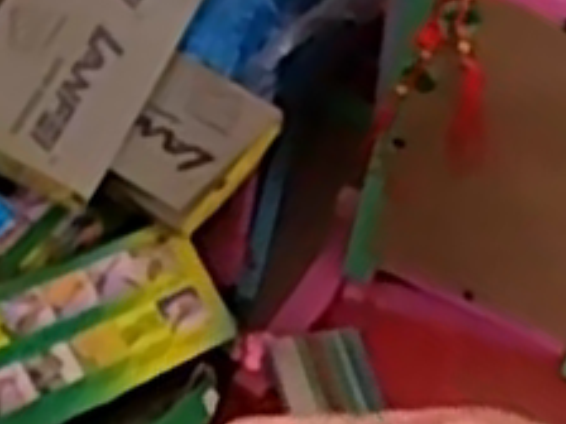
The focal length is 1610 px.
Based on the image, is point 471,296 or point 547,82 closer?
point 547,82

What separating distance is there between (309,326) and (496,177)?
0.15m

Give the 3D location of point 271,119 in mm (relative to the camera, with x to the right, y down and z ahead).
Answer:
(-6, -49, 853)

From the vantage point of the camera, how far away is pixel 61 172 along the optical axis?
0.80 m

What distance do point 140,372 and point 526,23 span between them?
0.849ft

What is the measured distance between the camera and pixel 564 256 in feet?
2.80

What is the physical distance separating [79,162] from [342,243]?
19.5cm

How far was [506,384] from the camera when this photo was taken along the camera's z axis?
922 mm

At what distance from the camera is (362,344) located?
911mm

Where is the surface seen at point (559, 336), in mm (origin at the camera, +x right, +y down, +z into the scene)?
(152, 69, 887)

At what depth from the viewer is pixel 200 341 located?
83.5 cm

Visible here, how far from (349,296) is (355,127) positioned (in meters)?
0.13

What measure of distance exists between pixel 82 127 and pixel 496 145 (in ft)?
0.70

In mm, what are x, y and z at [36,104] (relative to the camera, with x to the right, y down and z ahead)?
(-123, -54, 811)

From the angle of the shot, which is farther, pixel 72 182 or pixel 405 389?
pixel 405 389

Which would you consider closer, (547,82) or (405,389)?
(547,82)

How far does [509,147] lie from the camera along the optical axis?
83.3 cm

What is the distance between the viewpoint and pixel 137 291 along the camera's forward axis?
32.21 inches

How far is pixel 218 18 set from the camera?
903 mm

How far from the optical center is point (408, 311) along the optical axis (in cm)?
92.4

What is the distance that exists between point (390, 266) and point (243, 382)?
0.11m
